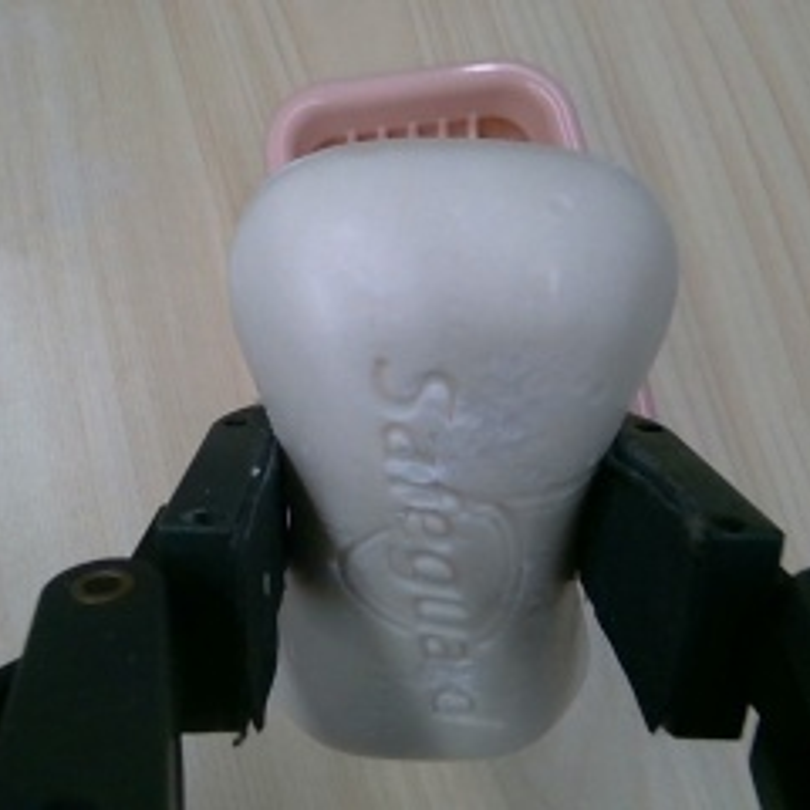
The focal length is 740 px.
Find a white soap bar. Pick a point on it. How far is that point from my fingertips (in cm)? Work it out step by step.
Where the fingertips would meet: at (417, 461), depth ≈ 11.2 cm
White soap bar: at (453, 264), depth ≈ 7.5 cm
Ahead = object depth - fingertip depth = 7.5 - 11.2 = -3.7 cm
Right of the fingertips ≈ 0.1 cm
Down from the fingertips ≈ -2.3 cm
Distance = √(ahead² + right² + down²) = √((-3.7)² + 0.1² + (-2.3)²) = 4.4 cm
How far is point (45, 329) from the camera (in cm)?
21.1
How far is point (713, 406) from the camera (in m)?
0.214
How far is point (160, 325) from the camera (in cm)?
21.3
